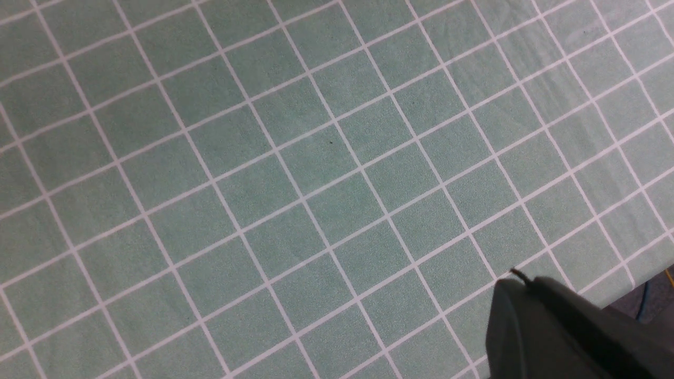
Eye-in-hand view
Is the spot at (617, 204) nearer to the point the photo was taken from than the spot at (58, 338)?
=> No.
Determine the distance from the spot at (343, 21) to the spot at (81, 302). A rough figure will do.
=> About 271 millimetres.
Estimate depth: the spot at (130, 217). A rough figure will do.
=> About 320 millimetres.
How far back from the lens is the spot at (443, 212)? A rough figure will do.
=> About 359 millimetres.
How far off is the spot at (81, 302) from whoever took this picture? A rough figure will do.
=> About 307 millimetres.
